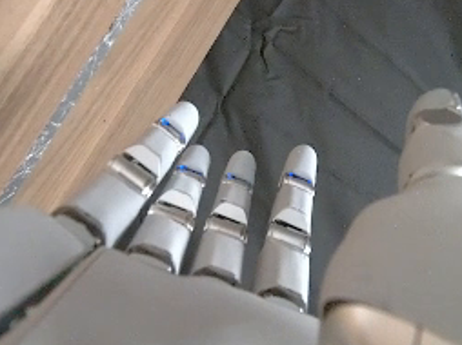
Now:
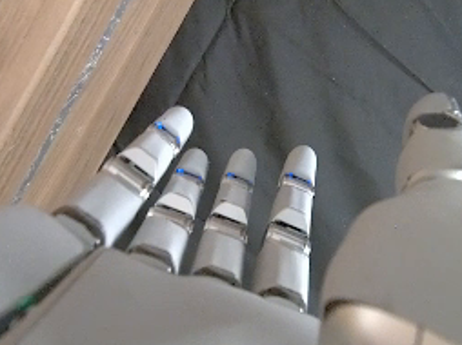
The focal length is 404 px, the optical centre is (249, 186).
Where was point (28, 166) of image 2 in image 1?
out of view
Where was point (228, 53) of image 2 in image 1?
[218, 148]
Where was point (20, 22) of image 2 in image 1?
out of view
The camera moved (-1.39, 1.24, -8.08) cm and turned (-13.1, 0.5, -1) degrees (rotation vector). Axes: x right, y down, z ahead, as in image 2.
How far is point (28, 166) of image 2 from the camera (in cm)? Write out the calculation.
Same point in image 1: out of view, so can't triangulate
Estimated depth ≈ 33.0 cm
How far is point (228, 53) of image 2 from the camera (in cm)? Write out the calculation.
Same point in image 1: (218, 148)
Lens distortion: small, but non-square pixels can throw off triangulation
Estimated depth ≈ 60.9 cm
